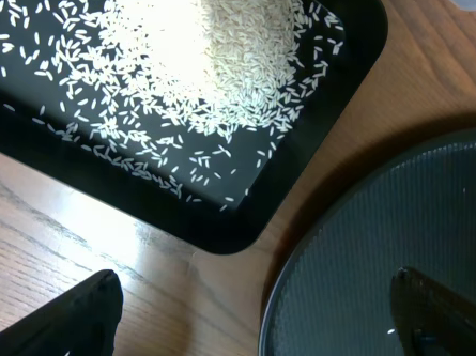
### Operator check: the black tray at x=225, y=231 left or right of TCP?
left

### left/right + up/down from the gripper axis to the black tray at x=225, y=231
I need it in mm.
left 22; down 81

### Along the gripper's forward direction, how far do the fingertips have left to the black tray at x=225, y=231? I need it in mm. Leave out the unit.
132

